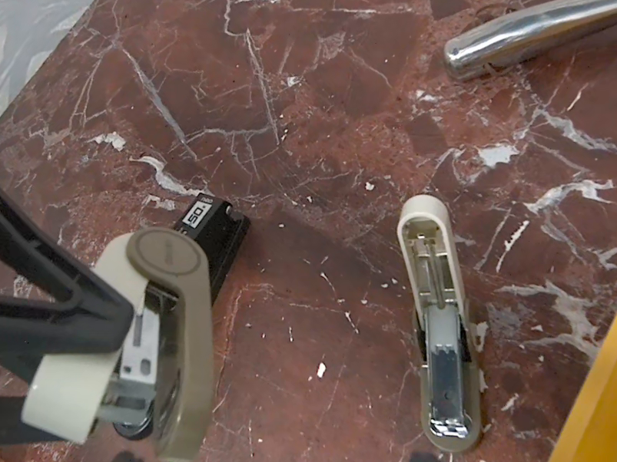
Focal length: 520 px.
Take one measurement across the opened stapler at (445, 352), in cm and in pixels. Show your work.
True span ≈ 11.2 cm
Edges: (424, 195), (459, 451)
Span in the image = √((459 - 424)² + (451 - 195)²) = 258 px
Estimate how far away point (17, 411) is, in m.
0.125
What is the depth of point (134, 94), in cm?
51.8
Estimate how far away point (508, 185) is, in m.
0.297
